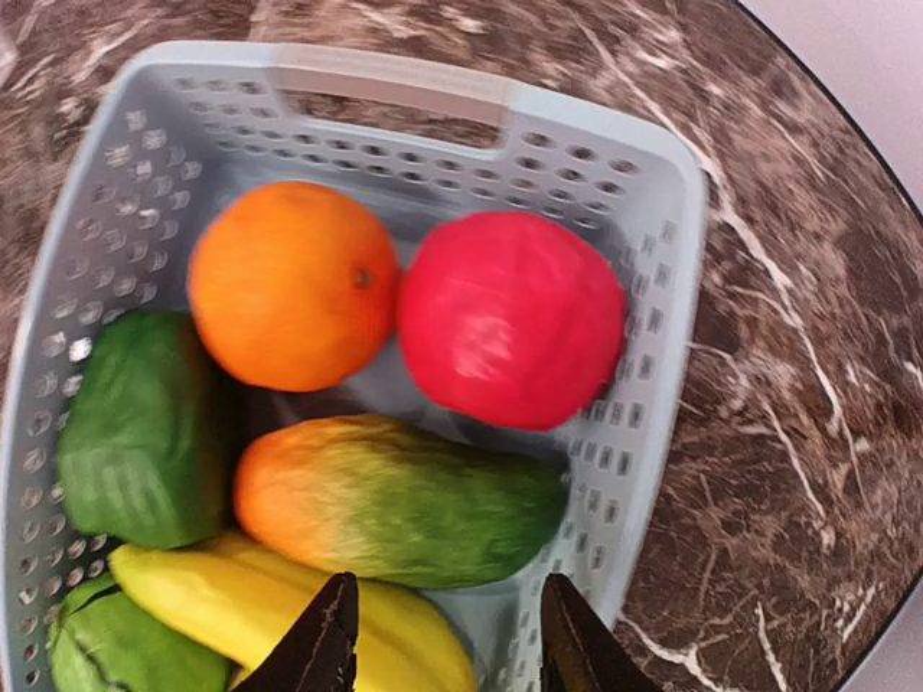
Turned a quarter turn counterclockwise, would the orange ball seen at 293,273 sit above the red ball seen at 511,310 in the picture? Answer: No
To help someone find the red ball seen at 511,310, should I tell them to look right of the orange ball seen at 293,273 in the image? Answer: Yes
